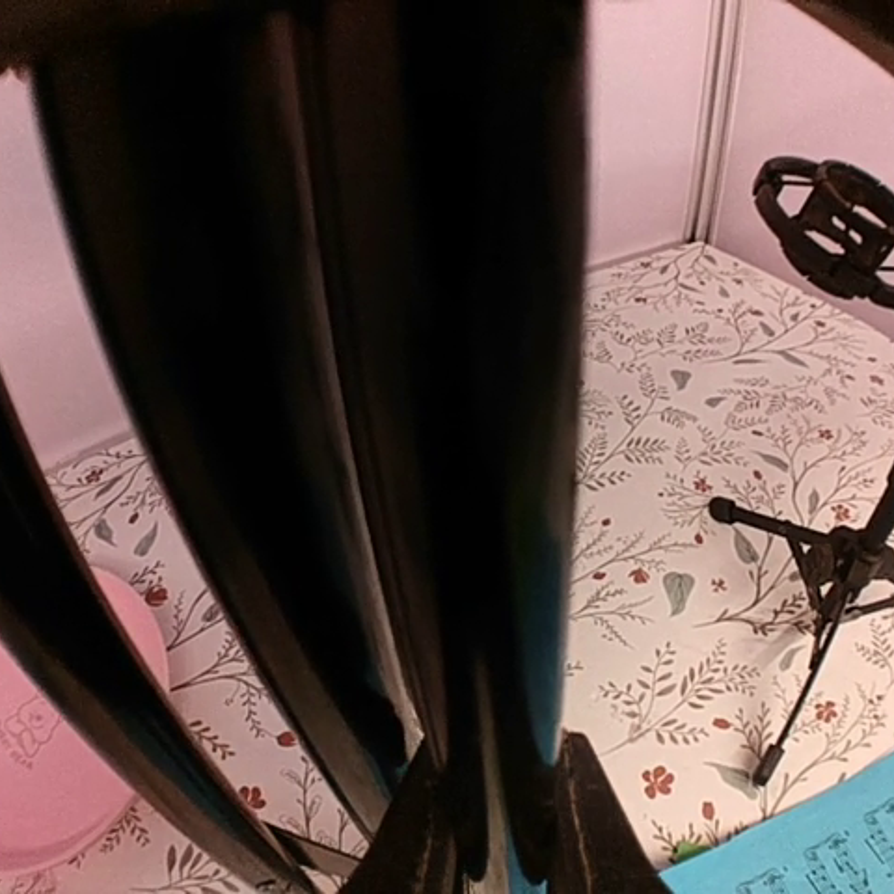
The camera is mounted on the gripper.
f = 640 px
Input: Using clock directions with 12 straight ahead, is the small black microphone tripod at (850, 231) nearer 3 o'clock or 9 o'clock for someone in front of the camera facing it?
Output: 9 o'clock
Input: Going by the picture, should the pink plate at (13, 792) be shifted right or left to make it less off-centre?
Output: right
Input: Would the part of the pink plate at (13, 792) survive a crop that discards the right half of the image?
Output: yes
